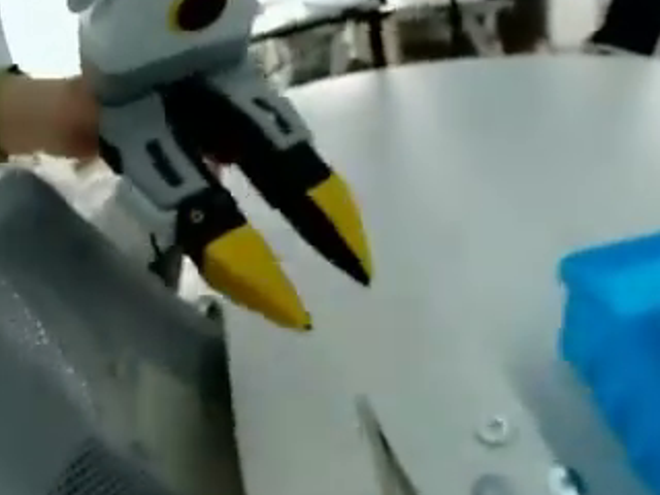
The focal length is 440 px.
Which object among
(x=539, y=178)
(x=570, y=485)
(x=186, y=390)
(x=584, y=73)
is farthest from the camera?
(x=584, y=73)

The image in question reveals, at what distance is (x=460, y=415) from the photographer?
17.6 cm

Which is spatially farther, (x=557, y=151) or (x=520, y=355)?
(x=557, y=151)

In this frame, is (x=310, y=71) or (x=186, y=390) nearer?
(x=186, y=390)

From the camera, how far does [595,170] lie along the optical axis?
327 millimetres

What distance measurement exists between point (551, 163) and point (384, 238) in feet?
0.58

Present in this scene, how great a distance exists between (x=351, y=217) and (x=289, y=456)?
10.8 cm

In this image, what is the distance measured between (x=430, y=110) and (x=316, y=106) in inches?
6.30

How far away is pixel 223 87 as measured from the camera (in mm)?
190

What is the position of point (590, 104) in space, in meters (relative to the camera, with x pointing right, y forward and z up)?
(0.312, 0.463, 0.197)

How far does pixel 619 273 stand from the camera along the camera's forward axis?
0.17 meters

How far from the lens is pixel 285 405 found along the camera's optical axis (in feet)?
0.66

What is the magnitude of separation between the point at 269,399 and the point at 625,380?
0.16m

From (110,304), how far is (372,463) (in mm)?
155

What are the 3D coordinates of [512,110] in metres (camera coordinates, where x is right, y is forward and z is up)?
(0.201, 0.462, 0.167)

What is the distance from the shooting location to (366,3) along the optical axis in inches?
26.49

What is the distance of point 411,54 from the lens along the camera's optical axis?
2.39 m

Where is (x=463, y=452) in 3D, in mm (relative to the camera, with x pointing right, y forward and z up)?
(53, 162, -85)

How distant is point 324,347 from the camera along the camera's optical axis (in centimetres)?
22.6

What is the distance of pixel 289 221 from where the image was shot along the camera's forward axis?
0.20 meters

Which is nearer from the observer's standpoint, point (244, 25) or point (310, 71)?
point (244, 25)

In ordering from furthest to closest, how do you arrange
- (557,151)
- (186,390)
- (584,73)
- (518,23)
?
(518,23), (584,73), (557,151), (186,390)

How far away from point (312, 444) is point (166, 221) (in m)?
0.11
